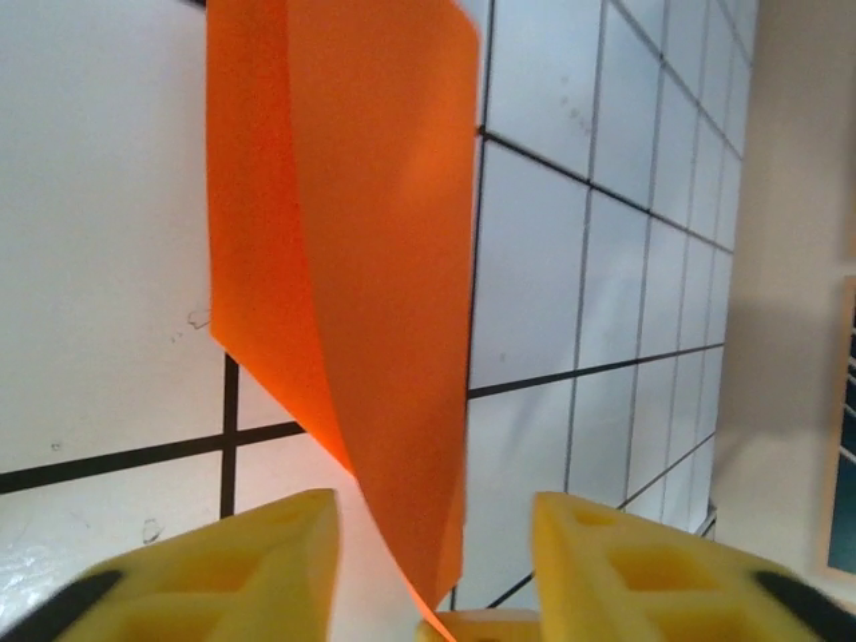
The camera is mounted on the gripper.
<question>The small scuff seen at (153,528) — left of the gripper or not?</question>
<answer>Yep.</answer>
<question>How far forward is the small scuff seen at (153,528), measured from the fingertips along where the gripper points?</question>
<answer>1.5 cm or so.</answer>
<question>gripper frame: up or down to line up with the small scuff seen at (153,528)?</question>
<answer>The gripper should go down.</answer>
